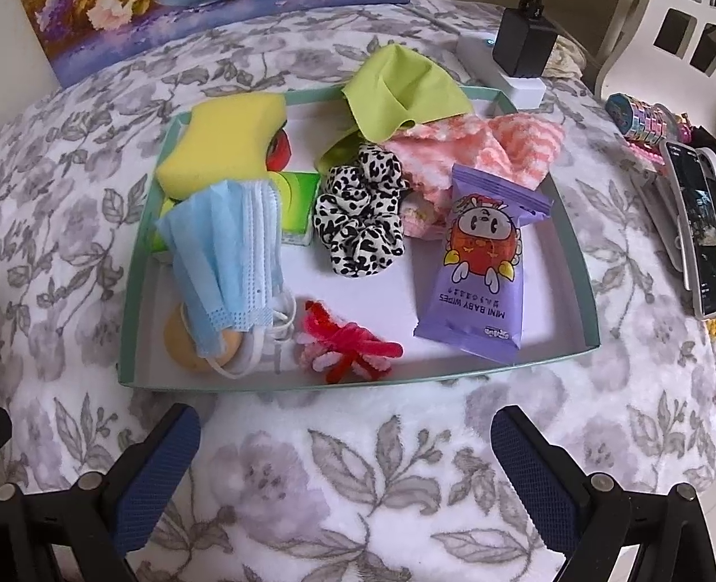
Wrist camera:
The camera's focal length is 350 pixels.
the spot at pixel (x=467, y=571) depth value (m) = 0.153
the spot at pixel (x=403, y=465) observed depth (m) = 0.182
camera-to-spot at pixel (x=143, y=397) distance (m) = 0.195
the spot at pixel (x=165, y=147) depth (from camera) (m) = 0.242
Euclidean the spot at pixel (x=278, y=451)–the spot at pixel (x=165, y=147) (m) = 0.249
